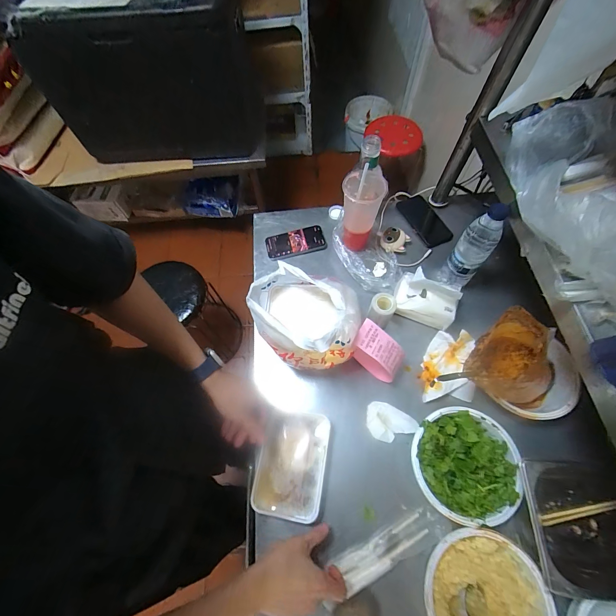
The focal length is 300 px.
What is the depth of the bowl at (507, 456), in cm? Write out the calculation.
Edge pixels: (466, 407), (466, 526)
Actual size ≈ 20.1 cm
Apparent size = 526 - 407 = 119 px
Distance = focal length · actual size / apparent size = 300 · 20.1 / 119 = 50.7 cm
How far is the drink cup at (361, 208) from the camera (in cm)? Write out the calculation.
Edge pixels: (361, 165), (360, 250)
Actual size ≈ 18.8 cm
Apparent size = √((361 - 360)² + (250 - 165)²) = 85 px
Distance = focal length · actual size / apparent size = 300 · 18.8 / 85 = 66.4 cm
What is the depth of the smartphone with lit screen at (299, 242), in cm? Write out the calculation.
Edge pixels: (266, 250), (324, 236)
Actual size ≈ 14.7 cm
Apparent size = √((324 - 266)² + (250 - 236)²) = 60 px
Distance = focal length · actual size / apparent size = 300 · 14.7 / 60 = 73.5 cm
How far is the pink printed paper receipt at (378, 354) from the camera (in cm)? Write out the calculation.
Edge pixels: (357, 334), (398, 370)
Actual size ≈ 10.2 cm
Apparent size = √((398 - 357)² + (370 - 334)²) = 55 px
Distance = focal length · actual size / apparent size = 300 · 10.2 / 55 = 55.6 cm
